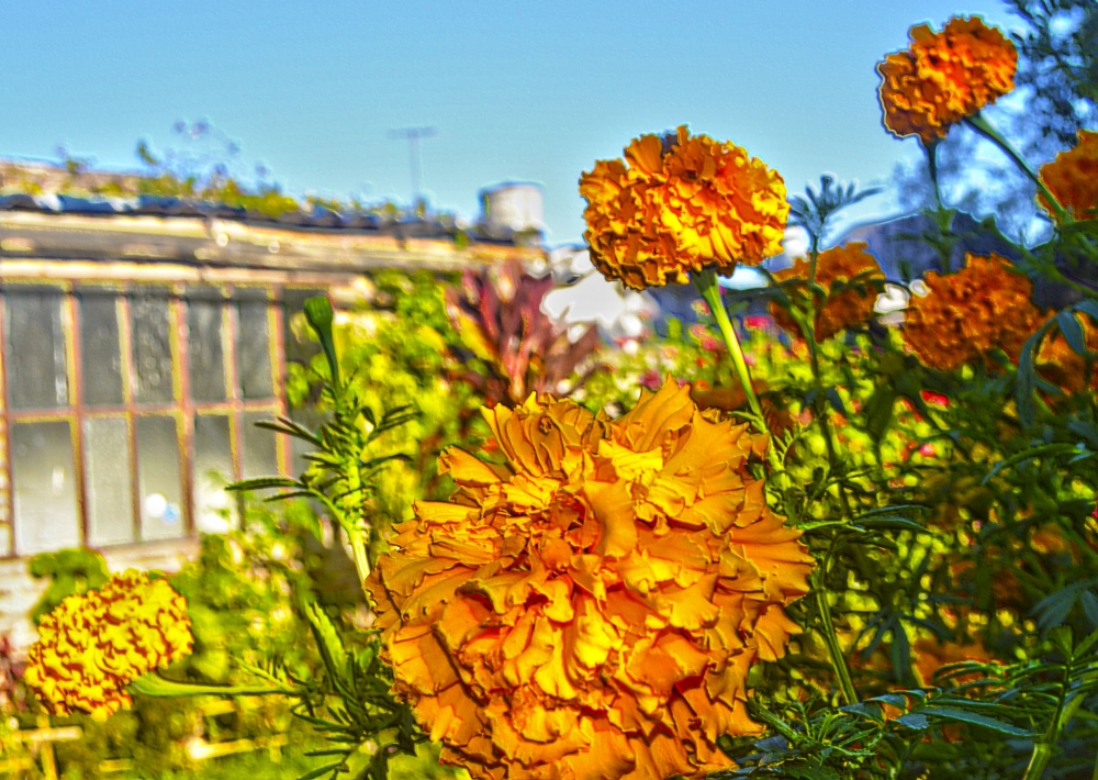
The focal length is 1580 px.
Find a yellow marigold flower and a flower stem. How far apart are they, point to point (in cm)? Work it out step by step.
Yellow marigold flower: pixel (681, 209), depth: about 60.2 cm
Flower stem: pixel (729, 336), depth: about 59.8 cm
Offset in the image plane: about 5.2 cm
Depth offset = 60.2 - 59.8 = 0.4 cm
Straight-line distance = sqrt(offset in the image plane^2 + depth offset^2) = sqrt(5.2^2 + 0.4^2) = 5.2 cm
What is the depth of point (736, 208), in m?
0.61
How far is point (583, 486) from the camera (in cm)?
44.4
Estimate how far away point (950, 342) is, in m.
0.70
